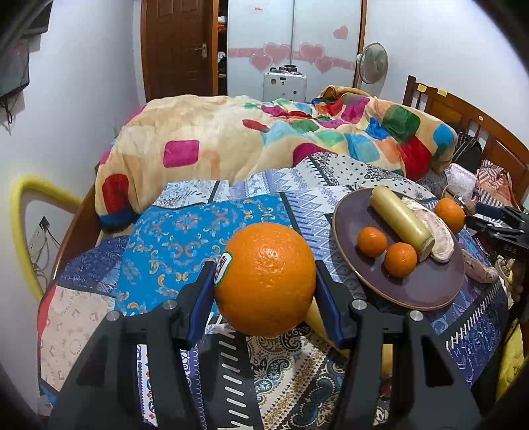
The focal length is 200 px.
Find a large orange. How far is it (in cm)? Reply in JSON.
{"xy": [265, 277], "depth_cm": 8.5}
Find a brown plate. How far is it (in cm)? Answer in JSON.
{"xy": [410, 290], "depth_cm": 15.9}
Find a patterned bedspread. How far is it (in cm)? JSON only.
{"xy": [283, 381], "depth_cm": 11.3}
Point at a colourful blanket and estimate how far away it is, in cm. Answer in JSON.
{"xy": [182, 138], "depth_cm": 47.3}
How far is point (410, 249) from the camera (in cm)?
16.3
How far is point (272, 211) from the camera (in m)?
0.260
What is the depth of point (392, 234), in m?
0.222
